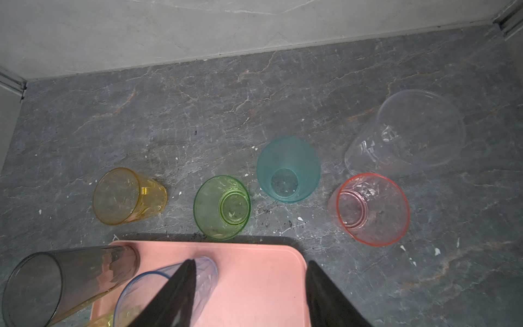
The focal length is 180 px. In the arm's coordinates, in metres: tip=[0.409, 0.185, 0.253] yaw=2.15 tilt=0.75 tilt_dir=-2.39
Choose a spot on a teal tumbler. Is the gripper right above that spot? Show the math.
Teal tumbler: at (287, 169)
Spot straight below the gripper: (269, 233)
Gap right in the picture: about 0.037 m
Gap up in the picture: about 0.106 m
Picture right, in the arm's axes = (cos(yaw), sin(yaw)) = (cos(2.15), sin(2.15)) = (-0.547, 0.837)
Picture up, in the arm's axes = (-sin(yaw), cos(yaw)) = (-0.837, -0.547)
Move = gap right * picture right + gap up * picture up = 0.037 * (-0.547, 0.837) + 0.106 * (-0.837, -0.547) = (-0.109, -0.027) m
Goal = tip + move = (0.409, 0.185) + (-0.109, -0.027) = (0.300, 0.158) m
Length of the move = sqrt((-0.109)^2 + (-0.027)^2) = 0.112 m
Lined up (within 0.02 m)? 0.112 >= 0.02, so no
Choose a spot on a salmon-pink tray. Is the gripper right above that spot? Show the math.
Salmon-pink tray: at (258, 294)
Spot straight below the gripper: (269, 233)
Gap right in the picture: about -0.020 m
Gap up in the picture: about -0.091 m
Picture right, in the arm's axes = (cos(yaw), sin(yaw)) = (cos(2.15), sin(2.15)) = (-0.547, 0.837)
Picture up, in the arm's axes = (-sin(yaw), cos(yaw)) = (-0.837, -0.547)
Move = gap right * picture right + gap up * picture up = -0.020 * (-0.547, 0.837) + (-0.091) * (-0.837, -0.547) = (0.087, 0.033) m
Goal = tip + move = (0.409, 0.185) + (0.087, 0.033) = (0.496, 0.218) m
Length of the move = sqrt(0.087^2 + 0.033^2) = 0.093 m
Lined up (within 0.02 m)? 0.093 >= 0.02, so no
